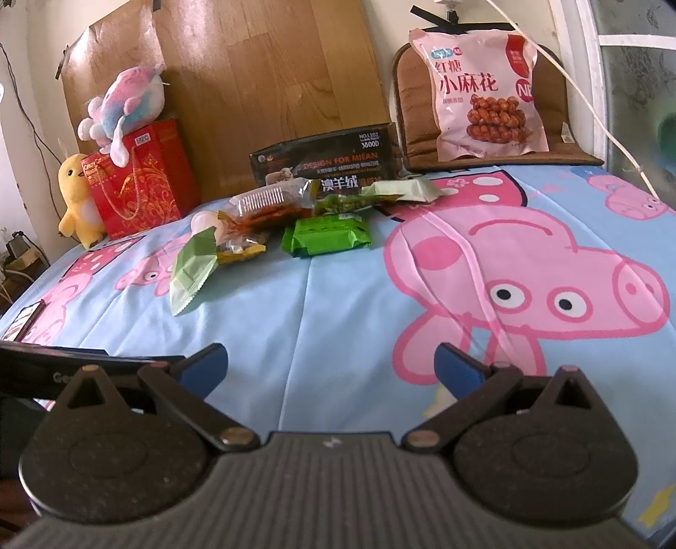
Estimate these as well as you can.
**Question:** what's the gap in depth from the surface at (280, 188) to the surface at (301, 168)
No need to be exact.
**Answer:** The surface at (301, 168) sits 8 centimetres further back.

**Question:** How far do you reckon the surface at (202, 159) is from the surface at (430, 278)? No need to be exact.
**Answer:** 55 centimetres

**Question:** What's the distance to the surface at (509, 219) from the camera position? No need to be exact.
**Answer:** About 27 centimetres.

**Question:** Is the gap between the camera and the surface at (519, 213) smaller than 10 centimetres? Reply YES or NO.
**Answer:** NO

**Question:** Where along the depth axis is the surface at (202, 159), counting from the camera? No need to be exact.
**Answer:** Its depth is about 59 centimetres.

**Question:** Work out how far the surface at (429, 317) is from the camera's viewpoint. No need to be exact.
**Answer:** 19 centimetres, roughly.

**Question:** Estimate how far from the lens the surface at (430, 278) is. No need to be exact.
**Answer:** Around 23 centimetres.

**Question:** Roughly how far is the surface at (301, 168) from the surface at (519, 213) in the actual scene? No need to be exact.
**Answer:** It's about 27 centimetres.

